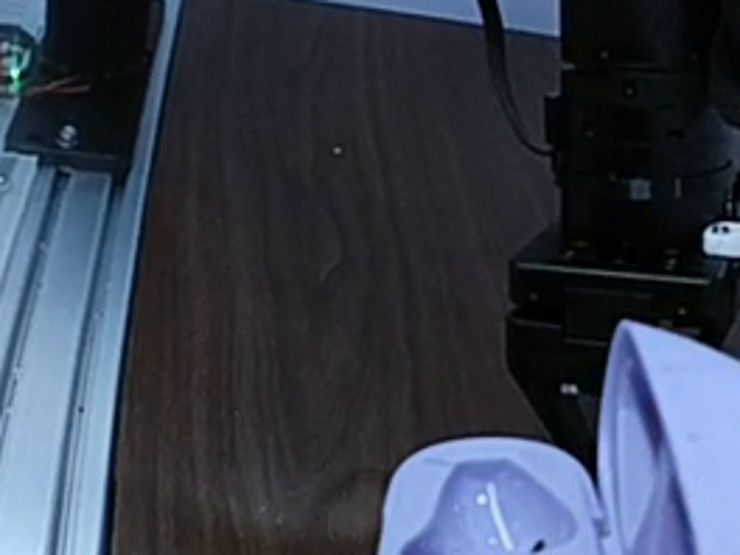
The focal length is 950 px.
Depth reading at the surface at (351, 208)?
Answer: 0.500 meters
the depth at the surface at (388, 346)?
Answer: 0.427 meters
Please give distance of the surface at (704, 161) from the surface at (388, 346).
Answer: 0.189 meters
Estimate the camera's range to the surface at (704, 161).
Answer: 0.276 meters
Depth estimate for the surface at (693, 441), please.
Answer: 0.078 meters
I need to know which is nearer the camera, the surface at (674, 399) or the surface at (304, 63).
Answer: the surface at (674, 399)
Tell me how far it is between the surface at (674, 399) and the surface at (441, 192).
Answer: 0.453 meters
